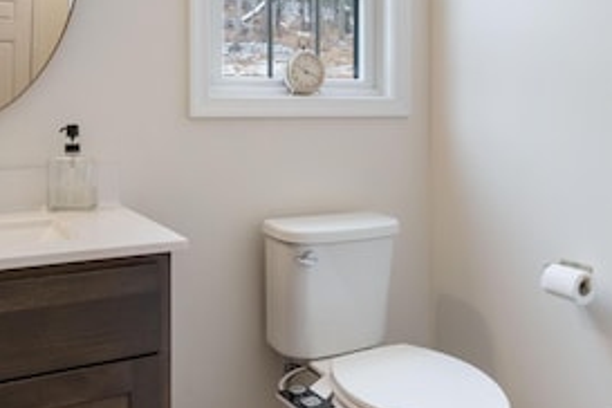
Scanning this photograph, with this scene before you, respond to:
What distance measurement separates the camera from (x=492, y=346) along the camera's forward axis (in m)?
2.18

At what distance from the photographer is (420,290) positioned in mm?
2388

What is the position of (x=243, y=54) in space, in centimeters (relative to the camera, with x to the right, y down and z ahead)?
(-20, -48, 212)

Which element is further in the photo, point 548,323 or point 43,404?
point 548,323

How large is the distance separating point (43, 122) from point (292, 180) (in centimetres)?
74

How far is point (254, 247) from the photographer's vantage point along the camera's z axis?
205 cm

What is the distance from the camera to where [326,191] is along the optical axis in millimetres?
2156

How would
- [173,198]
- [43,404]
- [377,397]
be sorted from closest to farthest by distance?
[43,404]
[377,397]
[173,198]

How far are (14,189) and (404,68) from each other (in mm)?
1283

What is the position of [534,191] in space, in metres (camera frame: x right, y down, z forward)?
(0.67, -0.04, 1.98)

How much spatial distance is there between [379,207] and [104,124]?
94 cm

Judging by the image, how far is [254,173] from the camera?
6.65ft

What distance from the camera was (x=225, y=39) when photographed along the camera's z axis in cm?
208

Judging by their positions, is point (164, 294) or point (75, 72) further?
point (75, 72)

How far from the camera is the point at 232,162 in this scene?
1.99 meters

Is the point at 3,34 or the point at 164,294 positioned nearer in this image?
the point at 164,294

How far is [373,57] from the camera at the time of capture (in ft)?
7.60

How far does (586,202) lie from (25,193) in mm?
1468

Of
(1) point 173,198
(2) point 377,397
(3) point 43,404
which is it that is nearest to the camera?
(3) point 43,404

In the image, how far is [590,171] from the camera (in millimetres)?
1812

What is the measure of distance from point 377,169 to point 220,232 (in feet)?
1.94

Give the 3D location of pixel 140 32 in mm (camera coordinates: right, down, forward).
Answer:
(-453, -472, 1823)

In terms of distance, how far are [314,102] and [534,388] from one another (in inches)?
42.5
